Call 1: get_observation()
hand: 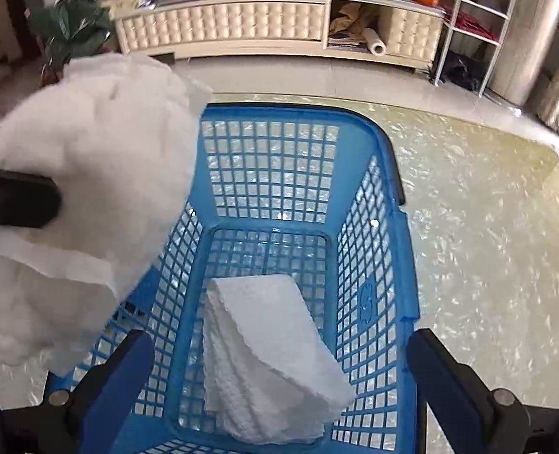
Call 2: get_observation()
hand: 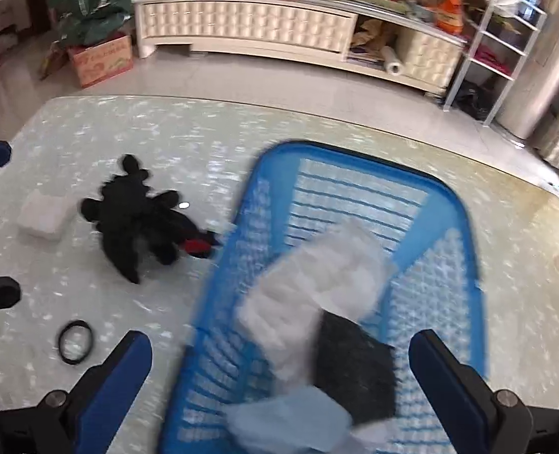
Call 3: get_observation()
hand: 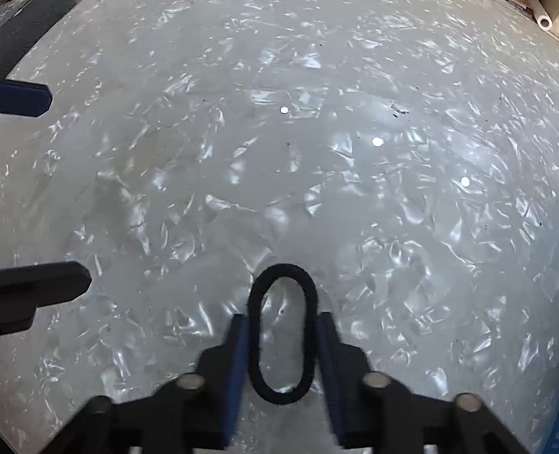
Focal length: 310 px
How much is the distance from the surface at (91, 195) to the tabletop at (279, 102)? 10.3 cm
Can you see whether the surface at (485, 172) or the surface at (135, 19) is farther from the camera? the surface at (135, 19)
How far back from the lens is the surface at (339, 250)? 11.8 cm
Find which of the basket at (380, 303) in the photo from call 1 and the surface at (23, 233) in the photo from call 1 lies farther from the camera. the basket at (380, 303) in the photo from call 1
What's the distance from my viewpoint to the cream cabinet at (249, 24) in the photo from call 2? 124.3 cm
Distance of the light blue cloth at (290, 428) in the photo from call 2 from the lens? 15.4 cm
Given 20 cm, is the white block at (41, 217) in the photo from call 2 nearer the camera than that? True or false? false
